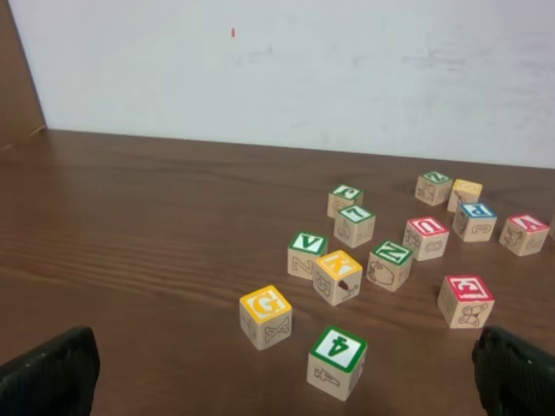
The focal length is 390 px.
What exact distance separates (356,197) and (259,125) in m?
0.252

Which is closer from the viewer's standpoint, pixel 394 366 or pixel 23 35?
pixel 394 366

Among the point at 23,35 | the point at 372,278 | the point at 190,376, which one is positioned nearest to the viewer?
the point at 190,376

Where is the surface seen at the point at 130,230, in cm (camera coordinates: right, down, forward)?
(-15.9, 2.4, 42.6)

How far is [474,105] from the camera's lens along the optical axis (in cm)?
54.4

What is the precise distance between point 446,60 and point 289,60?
214 millimetres

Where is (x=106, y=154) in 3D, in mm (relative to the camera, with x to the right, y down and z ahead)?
(-260, -81, 598)

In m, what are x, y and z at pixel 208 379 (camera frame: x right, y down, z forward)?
(-0.048, 0.119, 0.270)

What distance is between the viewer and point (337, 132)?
60.3cm

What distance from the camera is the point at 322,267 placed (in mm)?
327

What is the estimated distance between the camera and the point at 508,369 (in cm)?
7.9

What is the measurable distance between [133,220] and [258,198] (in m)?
0.147

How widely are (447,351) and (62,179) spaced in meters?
0.501

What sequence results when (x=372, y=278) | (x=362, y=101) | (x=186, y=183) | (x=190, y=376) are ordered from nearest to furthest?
(x=190, y=376), (x=372, y=278), (x=186, y=183), (x=362, y=101)

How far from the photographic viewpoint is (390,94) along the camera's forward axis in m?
0.559

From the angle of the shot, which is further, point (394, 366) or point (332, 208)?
point (332, 208)

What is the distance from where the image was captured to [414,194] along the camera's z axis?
0.498 m

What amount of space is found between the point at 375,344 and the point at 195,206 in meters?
0.266

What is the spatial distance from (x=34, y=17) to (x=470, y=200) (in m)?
0.677

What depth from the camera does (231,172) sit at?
547mm

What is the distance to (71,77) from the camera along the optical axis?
2.097 ft

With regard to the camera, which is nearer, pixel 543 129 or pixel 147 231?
pixel 147 231

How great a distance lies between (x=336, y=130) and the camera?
601 millimetres
